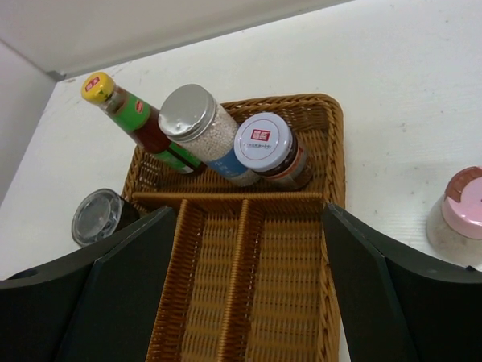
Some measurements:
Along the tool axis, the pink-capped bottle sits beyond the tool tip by 3.2 centimeters.
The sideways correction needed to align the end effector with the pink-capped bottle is 15.4 centimeters right.
